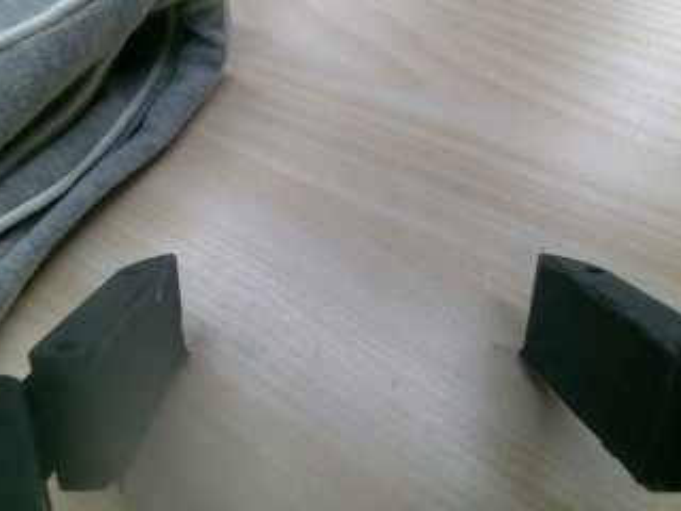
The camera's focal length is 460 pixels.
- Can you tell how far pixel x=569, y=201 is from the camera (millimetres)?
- Maybe 129mm.
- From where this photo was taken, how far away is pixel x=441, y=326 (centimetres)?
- It's 11.0cm away.
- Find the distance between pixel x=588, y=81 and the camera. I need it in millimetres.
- Approximately 151mm.
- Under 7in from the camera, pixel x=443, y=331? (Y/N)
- Y
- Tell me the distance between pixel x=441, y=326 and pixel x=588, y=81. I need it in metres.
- The distance is about 0.099m.
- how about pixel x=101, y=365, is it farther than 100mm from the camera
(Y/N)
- N
